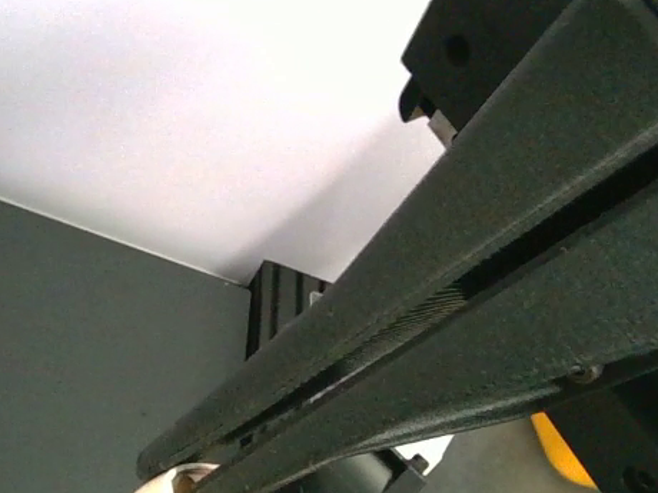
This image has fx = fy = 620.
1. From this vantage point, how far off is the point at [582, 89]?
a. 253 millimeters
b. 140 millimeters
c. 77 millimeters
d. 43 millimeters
c
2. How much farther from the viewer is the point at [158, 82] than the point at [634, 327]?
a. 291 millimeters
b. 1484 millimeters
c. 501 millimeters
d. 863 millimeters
c
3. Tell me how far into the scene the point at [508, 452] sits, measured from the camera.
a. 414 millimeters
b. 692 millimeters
b
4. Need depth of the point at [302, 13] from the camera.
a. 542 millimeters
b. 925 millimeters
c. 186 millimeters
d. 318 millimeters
a
